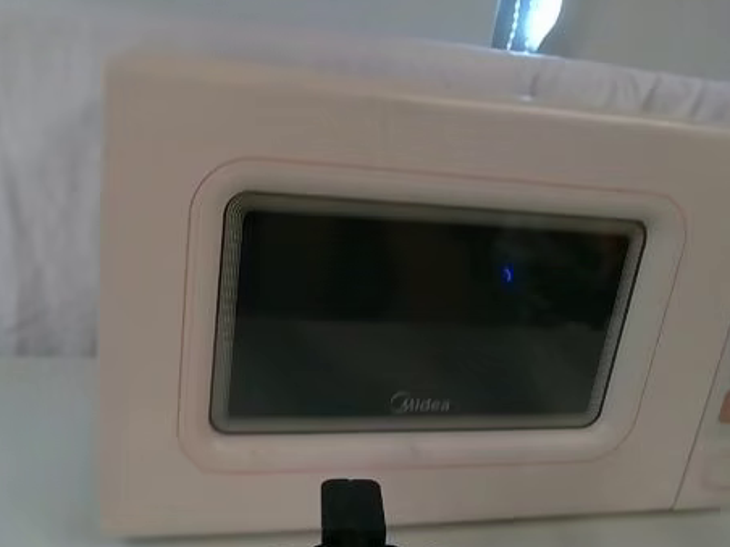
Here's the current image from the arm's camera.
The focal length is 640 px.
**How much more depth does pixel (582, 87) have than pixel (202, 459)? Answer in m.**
0.369 metres

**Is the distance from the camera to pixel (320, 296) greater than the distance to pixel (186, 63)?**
Yes

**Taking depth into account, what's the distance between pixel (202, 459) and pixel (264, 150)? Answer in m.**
0.158 metres

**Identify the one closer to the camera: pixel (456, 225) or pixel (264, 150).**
Pixel (264, 150)

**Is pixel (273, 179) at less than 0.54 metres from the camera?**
Yes

